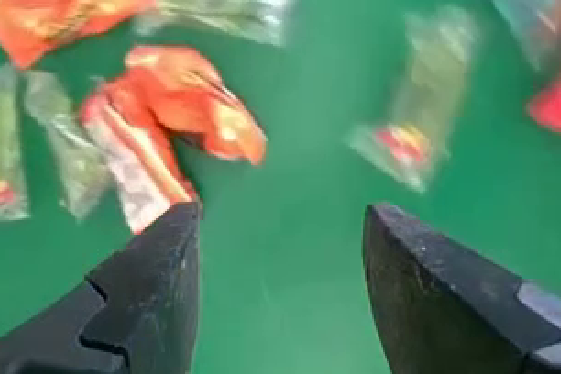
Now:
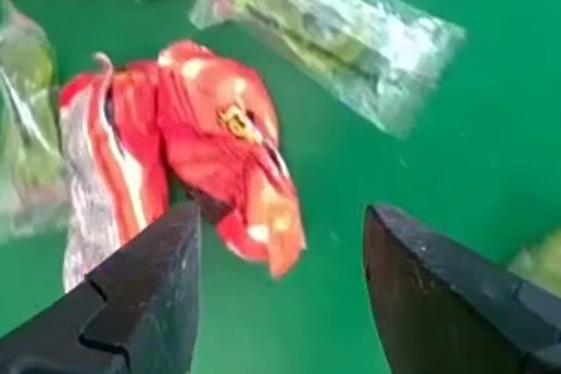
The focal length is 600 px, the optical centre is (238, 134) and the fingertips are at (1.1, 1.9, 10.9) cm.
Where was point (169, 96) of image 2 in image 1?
[145, 82]
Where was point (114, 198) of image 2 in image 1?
[137, 156]
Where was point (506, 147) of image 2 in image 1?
[356, 22]
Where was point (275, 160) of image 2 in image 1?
[222, 91]
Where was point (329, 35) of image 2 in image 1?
[227, 4]
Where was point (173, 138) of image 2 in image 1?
[156, 106]
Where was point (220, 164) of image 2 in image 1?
[190, 108]
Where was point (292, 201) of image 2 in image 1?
[243, 111]
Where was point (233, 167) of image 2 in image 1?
[198, 106]
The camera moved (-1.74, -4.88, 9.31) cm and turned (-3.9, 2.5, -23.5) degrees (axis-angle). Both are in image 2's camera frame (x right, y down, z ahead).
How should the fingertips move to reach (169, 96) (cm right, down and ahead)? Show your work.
Match in image 1: (145, 82)
Lens distortion: small
Corrected for the turn = (145, 82) rotated by (3.9, -2.5, 23.5) degrees = (155, 2)
Disparity in y = 2 − 96 = -94 px
Pixels from centre = 2 − 134 = -132 px
Depth = (focal length × move down − pixels from centre × move ahead) ÷ disparity = (600 × (-4.88) − (-132) × 9.31) ÷ (-94) = (-2928 − (-1228.92)) ÷ (-94) = -1699.08 ÷ (-94) = 18.1 cm
Right of the camera = (x − centre x) × depth ÷ focal length = (169 − 238) × 18.1 ÷ 600 = -2.1 cm
Down from the camera = (y − centre y) × depth ÷ focal length = (96 − 134) × 18.1 ÷ 600 = -1.1 cm
From the fingertips = (right, down, depth) − fingertips = (-2.1, -1.1, 18.1) − (1.1, 1.9, 10.9) = (-3.2, -3.0, 7.2) cm
Between the fingers? no
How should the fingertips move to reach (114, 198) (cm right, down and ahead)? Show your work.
Match in image 1: (137, 156)
Lens distortion: small
Corrected for the turn = (137, 156) rotated by (3.9, -2.5, 23.5) degrees = (118, 68)
Disparity in y = 68 − 198 = -130 px
Pixels from centre = 68 − 134 = -66 px
Depth = (focal length × move down − pixels from centre × move ahead) ÷ disparity = (600 × (-4.88) − (-66) × 9.31) ÷ (-130) = (-2928 − (-614.46)) ÷ (-130) = -2313.54 ÷ (-130) = 17.8 cm
Right of the camera = (x − centre x) × depth ÷ focal length = (114 − 238) × 17.8 ÷ 600 = -3.7 cm
Down from the camera = (y − centre y) × depth ÷ focal length = (198 − 134) × 17.8 ÷ 600 = 1.9 cm
From the fingertips = (right, down, depth) − fingertips = (-3.7, 1.9, 17.8) − (1.1, 1.9, 10.9) = (-4.8, 0.0, 6.9) cm
Between the fingers? no
